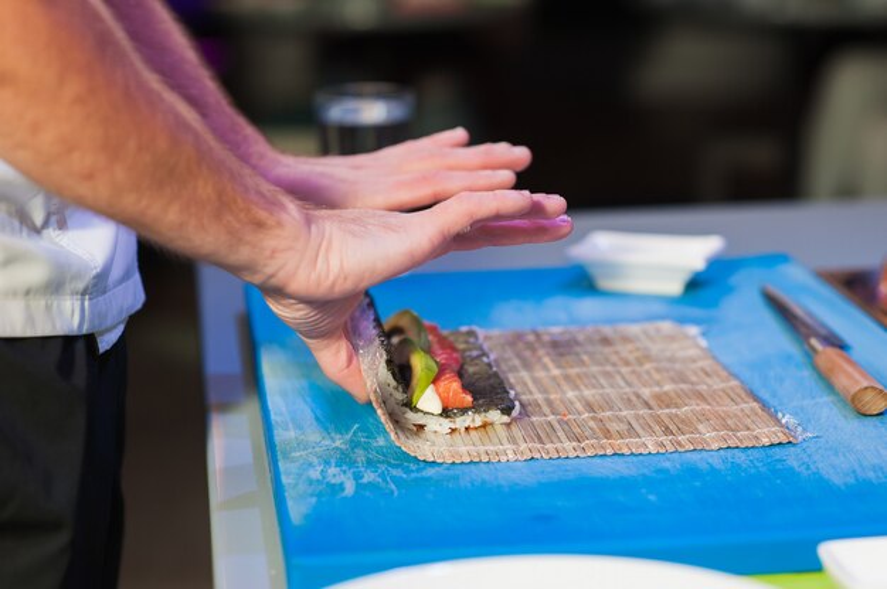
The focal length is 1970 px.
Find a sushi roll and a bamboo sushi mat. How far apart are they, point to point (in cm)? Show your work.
Sushi roll: at (430, 373), depth ~ 115.7 cm
Bamboo sushi mat: at (604, 398), depth ~ 120.4 cm
Gap in the image plane ~ 10.8 cm
Depth gap = 120.4 - 115.7 = 4.7 cm
Total distance = sqrt(gap in the image plane**2 + depth gap**2) = sqrt(10.8**2 + 4.7**2) = 11.8 cm
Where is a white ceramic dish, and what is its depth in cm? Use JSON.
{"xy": [645, 259], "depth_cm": 143.4}
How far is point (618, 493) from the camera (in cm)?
107.6
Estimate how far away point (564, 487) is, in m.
1.080
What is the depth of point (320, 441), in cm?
114.2
